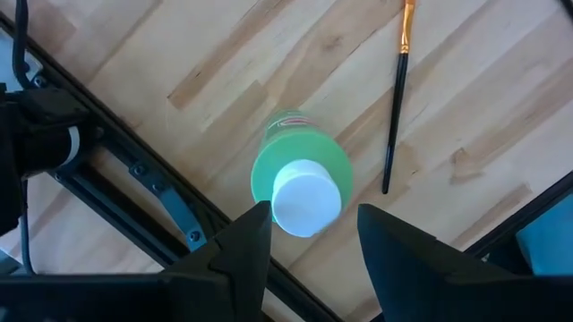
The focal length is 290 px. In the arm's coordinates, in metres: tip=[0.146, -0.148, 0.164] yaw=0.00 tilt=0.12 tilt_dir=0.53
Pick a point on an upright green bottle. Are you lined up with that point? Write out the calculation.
Upright green bottle: at (300, 174)
Going straight down, the gripper lands at: (315, 214)
Gap right in the image ≈ -0.006 m
Gap up in the image ≈ 0.016 m
Image right, in the arm's axes = (cos(yaw), sin(yaw)) = (cos(0.00), sin(0.00)) = (1.000, 0.000)
Image up, in the arm's axes = (-sin(yaw), cos(yaw)) = (0.000, 1.000)
Move = gap right * image right + gap up * image up = -0.006 * (1.000, 0.000) + 0.016 * (0.000, 1.000) = (-0.006, 0.016) m
New position = tip + move = (0.146, -0.148) + (-0.006, 0.016) = (0.140, -0.132) m
Distance to move = sqrt((-0.006)^2 + 0.016^2) = 0.017 m
Lined up (within 0.02 m)? 0.017 < 0.02, so yes
